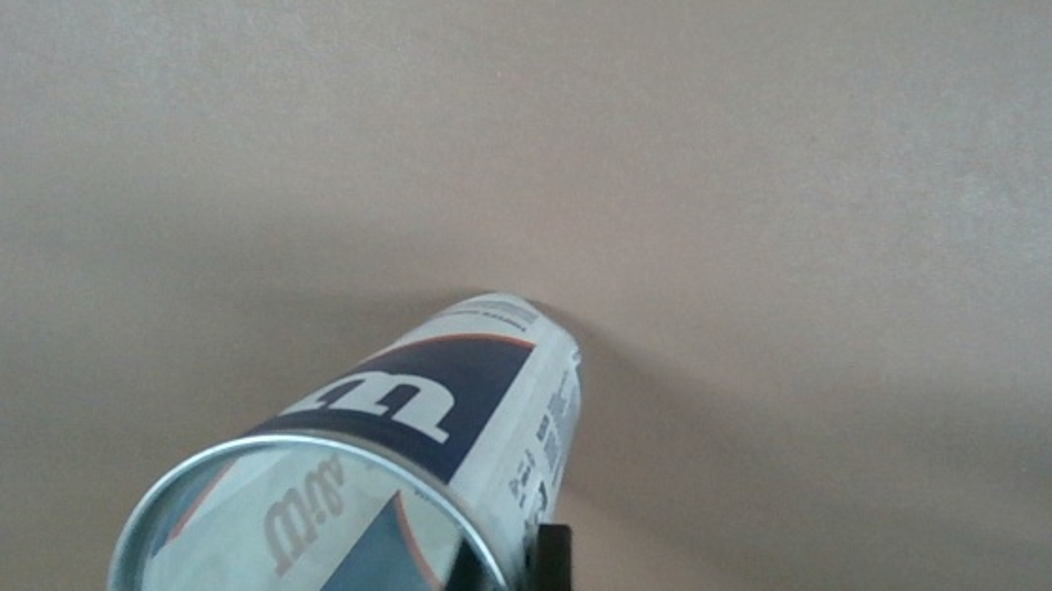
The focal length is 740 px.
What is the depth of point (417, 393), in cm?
15.9
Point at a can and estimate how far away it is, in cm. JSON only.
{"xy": [330, 518], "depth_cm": 18.7}
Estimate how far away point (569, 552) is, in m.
0.149
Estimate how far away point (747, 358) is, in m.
0.321
